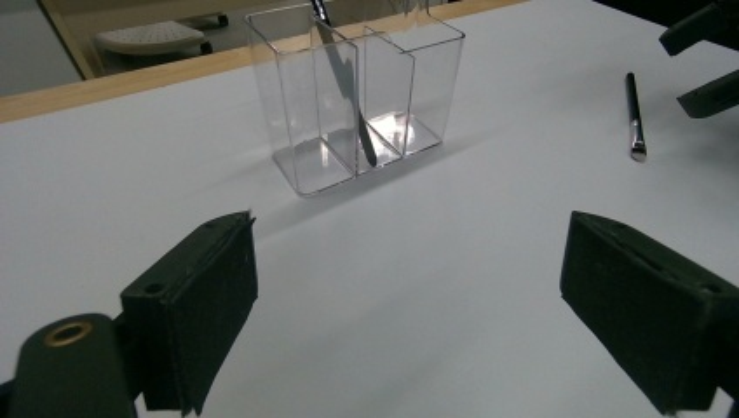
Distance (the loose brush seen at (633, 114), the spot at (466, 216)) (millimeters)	213
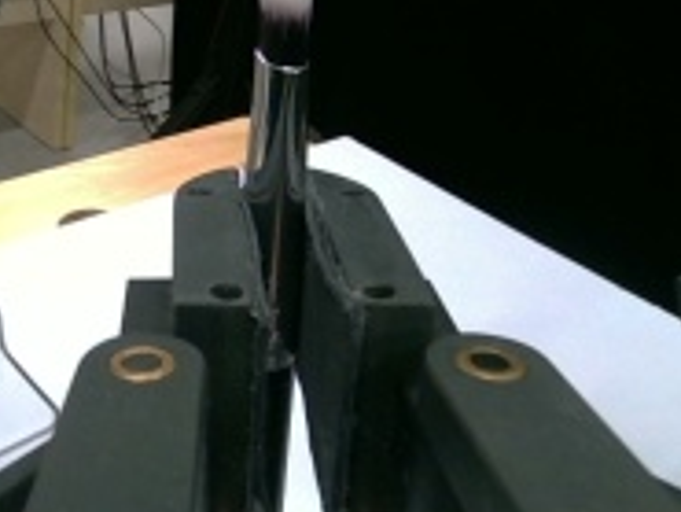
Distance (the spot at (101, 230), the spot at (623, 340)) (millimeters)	334
